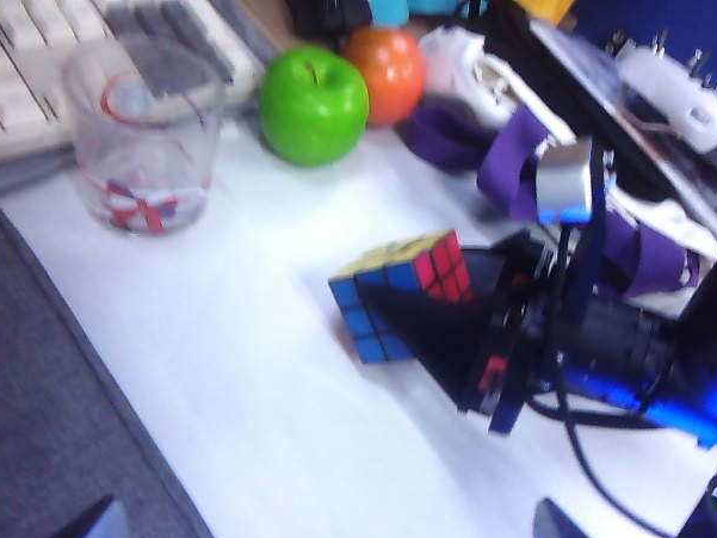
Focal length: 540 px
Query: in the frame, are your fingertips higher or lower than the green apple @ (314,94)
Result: lower
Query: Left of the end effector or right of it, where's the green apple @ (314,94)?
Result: left
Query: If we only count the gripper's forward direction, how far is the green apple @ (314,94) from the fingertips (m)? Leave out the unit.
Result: 0.314
